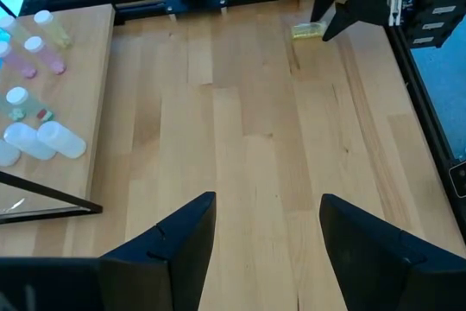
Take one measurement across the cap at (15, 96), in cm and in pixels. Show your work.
Real size ≈ 2.8 cm
Edge pixels: (9, 103), (24, 88)
Apparent size = sqrt((24 - 9)^2 + (103 - 88)^2) = 21 px
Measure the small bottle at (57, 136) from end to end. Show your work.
Real size ≈ 6.6 cm
Edge pixels: (41, 126), (83, 153)
Apparent size = sqrt((83 - 41)^2 + (153 - 126)^2) = 50 px
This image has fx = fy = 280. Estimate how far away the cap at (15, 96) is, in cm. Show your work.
Depth = focal length * real size / apparent size = 280 * 2.8 / 21 = 37.3 cm
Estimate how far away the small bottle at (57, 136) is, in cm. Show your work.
Depth = focal length * real size / apparent size = 280 * 6.6 / 50 = 37.0 cm
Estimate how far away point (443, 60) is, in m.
1.445
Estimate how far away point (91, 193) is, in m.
0.442
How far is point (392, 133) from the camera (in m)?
0.440
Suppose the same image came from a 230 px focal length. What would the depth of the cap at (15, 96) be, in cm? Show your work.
Depth = focal length * real size / apparent size = 230 * 2.8 / 21 = 30.7 cm
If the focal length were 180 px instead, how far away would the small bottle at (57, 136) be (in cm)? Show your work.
Depth = focal length * real size / apparent size = 180 * 6.6 / 50 = 23.8 cm
